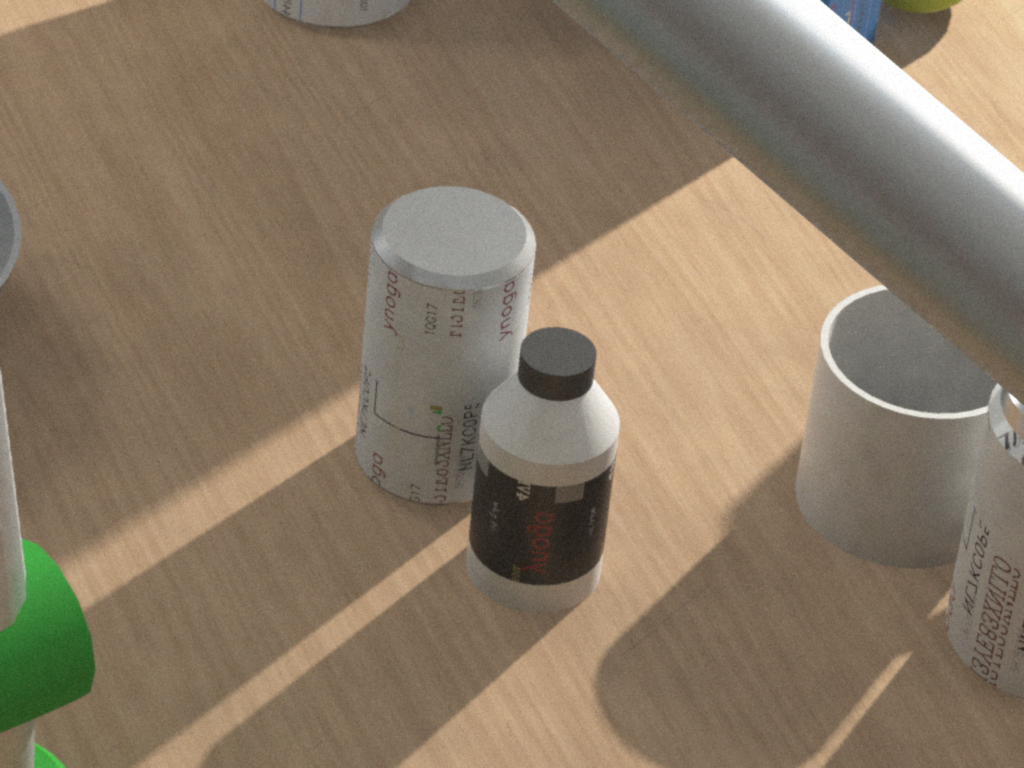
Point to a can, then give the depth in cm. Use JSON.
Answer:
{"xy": [439, 336], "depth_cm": 164.5}

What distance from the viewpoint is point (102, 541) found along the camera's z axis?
167.5 centimetres

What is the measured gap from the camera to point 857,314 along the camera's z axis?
67.42 inches

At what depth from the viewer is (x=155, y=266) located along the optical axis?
181.4 cm

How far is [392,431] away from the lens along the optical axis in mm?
1685

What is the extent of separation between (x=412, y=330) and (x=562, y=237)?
220mm

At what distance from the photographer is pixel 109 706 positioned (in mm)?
1603

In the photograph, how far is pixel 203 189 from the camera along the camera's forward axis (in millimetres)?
1860

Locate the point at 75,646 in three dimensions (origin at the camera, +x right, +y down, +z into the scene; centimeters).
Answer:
(-15.4, 9.2, 145.3)

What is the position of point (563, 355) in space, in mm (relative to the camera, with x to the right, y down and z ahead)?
(20, -11, 1610)

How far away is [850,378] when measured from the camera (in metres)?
1.737

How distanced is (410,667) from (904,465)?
0.217 metres

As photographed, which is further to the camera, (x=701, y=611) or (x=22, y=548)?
(x=701, y=611)

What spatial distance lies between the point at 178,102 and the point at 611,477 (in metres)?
0.369

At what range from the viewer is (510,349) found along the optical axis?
65.59 inches

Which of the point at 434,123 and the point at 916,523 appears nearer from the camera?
the point at 916,523

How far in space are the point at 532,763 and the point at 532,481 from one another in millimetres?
111
